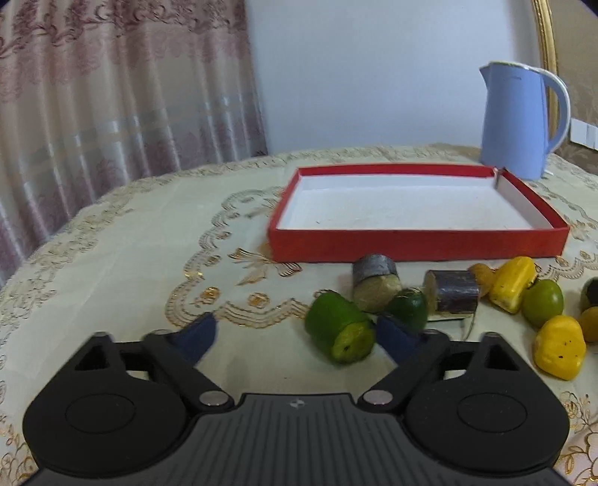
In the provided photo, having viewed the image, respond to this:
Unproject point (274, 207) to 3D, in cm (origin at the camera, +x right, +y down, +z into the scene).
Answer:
(-3.0, -5.5, 36.9)

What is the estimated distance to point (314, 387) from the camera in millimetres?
148

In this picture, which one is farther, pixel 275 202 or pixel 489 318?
pixel 275 202

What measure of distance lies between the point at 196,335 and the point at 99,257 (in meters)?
0.301

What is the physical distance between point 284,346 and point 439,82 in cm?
114.0

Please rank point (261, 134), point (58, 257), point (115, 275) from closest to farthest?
point (115, 275), point (58, 257), point (261, 134)

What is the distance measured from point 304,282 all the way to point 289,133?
3.890 feet

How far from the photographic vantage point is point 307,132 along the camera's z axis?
122.9 centimetres

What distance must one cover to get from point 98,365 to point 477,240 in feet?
0.866

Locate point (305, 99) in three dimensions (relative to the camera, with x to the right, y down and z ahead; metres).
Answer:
(0.038, -0.676, 1.141)

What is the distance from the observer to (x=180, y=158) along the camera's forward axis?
0.909 m

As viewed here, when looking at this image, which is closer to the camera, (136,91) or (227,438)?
(227,438)

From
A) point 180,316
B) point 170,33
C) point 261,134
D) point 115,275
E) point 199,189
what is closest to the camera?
point 180,316

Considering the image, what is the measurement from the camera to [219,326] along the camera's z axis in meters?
0.198

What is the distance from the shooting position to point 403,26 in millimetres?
772

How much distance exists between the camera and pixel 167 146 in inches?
33.77

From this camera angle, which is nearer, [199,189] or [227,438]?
[227,438]

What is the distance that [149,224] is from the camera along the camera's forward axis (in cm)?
37.8

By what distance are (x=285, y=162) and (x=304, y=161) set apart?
0.040m

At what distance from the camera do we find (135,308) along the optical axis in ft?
0.726

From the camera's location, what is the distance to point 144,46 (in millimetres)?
649

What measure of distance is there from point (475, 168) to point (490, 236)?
214 millimetres

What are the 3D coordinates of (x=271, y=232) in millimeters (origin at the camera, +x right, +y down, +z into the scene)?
(-22, -14, 241)
